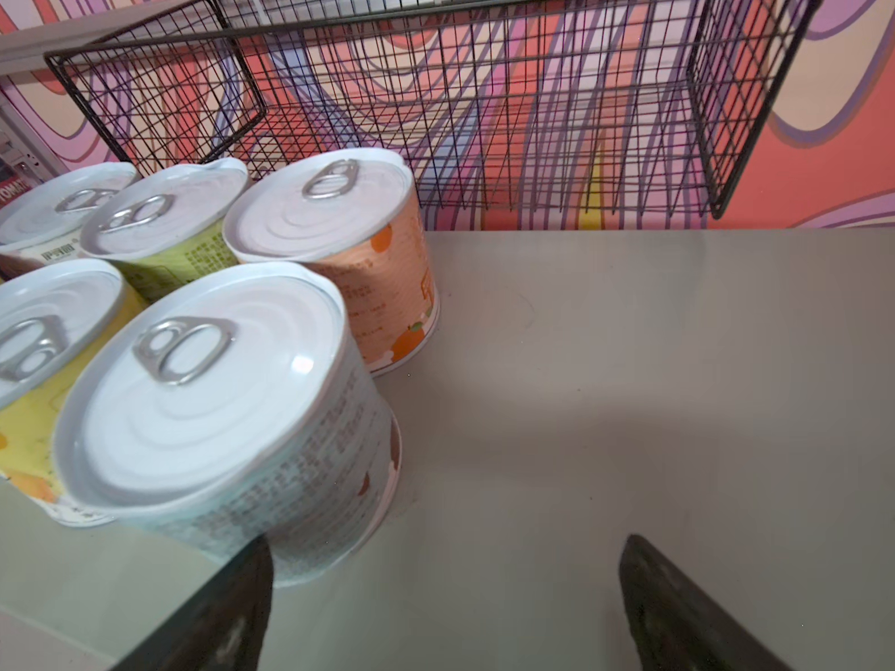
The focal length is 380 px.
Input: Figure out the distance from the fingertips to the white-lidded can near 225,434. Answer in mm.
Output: 57 mm
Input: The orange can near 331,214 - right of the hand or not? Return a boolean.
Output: false
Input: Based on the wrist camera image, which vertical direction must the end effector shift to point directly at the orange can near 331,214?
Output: up
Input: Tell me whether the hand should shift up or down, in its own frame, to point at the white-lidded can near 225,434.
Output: up
